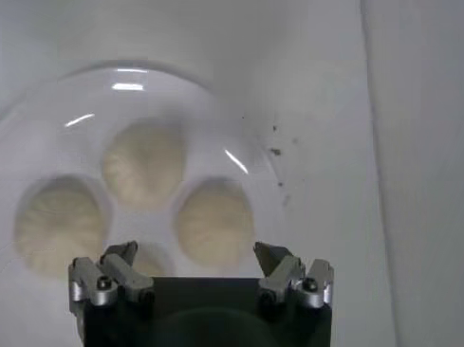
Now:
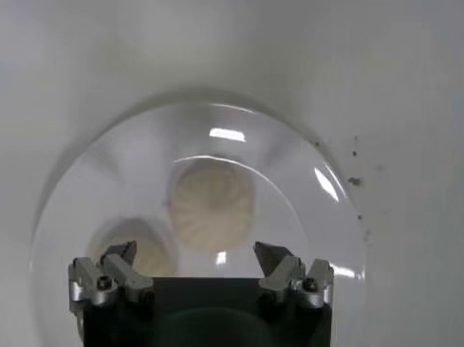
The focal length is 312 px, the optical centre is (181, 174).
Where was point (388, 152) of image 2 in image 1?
[305, 128]
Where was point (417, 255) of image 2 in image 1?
[332, 221]
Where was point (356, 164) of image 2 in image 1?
[277, 137]
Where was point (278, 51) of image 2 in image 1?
[208, 34]
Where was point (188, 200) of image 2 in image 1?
[121, 161]
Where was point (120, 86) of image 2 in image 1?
[59, 53]
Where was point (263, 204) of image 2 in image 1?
[193, 168]
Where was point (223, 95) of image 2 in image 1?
[158, 68]
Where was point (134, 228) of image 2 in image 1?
[67, 185]
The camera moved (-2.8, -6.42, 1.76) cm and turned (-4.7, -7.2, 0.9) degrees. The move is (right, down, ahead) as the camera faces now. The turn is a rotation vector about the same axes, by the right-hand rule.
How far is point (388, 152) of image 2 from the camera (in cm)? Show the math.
In image 1: (305, 128)
Lens distortion: small
With the camera's turn undone = (305, 128) rotated by (4.7, 7.2, -0.9) degrees = (355, 95)
Parallax in y = 95 - 152 = -57 px
Pixels from centre = 95 - 174 = -79 px
Depth = (focal length · move down - pixels from centre · move ahead) / parallax = (312 · (-6.42) - (-79) · 1.76) / (-57) = (-2003.04 - (-139.04)) / (-57) = -1864 / (-57) = 32.7 cm
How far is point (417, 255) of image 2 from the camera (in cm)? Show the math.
In image 1: (332, 221)
Lens distortion: small
With the camera's turn undone = (332, 221) rotated by (4.7, 7.2, -0.9) degrees = (383, 195)
Parallax in y = 195 - 255 = -60 px
Pixels from centre = 195 - 174 = 21 px
Depth = (focal length · move down - pixels from centre · move ahead) / parallax = (312 · (-6.42) - 21 · 1.76) / (-60) = (-2003.04 - 36.96) / (-60) = -2040 / (-60) = 34.0 cm
